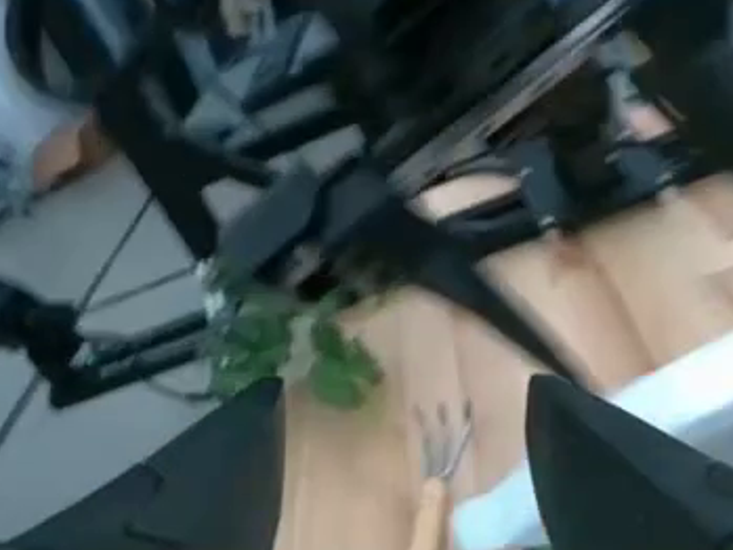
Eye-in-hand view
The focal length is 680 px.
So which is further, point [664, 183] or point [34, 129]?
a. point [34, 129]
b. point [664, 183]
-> a
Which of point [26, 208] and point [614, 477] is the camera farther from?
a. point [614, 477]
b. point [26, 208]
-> b
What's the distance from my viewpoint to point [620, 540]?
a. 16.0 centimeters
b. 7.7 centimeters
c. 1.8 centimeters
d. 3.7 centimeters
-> b
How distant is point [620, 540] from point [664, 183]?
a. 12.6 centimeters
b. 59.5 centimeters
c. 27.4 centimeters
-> b
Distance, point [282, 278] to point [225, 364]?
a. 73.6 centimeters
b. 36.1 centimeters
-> b
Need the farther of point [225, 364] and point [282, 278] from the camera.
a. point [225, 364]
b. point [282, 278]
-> a
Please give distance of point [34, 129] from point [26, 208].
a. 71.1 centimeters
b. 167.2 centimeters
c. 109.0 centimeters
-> a
